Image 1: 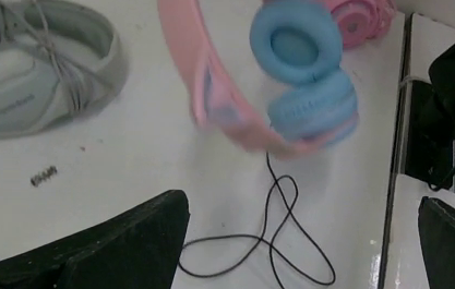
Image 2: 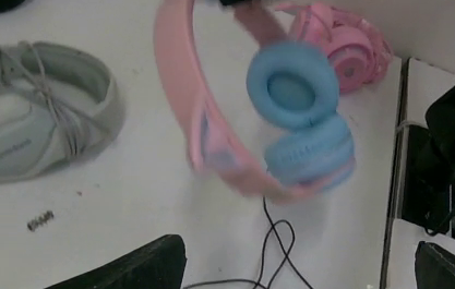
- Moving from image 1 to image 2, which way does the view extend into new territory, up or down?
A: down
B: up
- B
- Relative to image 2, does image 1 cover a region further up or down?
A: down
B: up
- A
